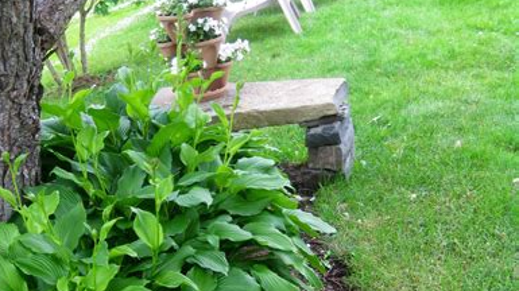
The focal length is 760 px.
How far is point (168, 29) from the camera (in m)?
4.871
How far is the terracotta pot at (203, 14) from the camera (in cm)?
486.3
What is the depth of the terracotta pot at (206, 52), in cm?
459.4
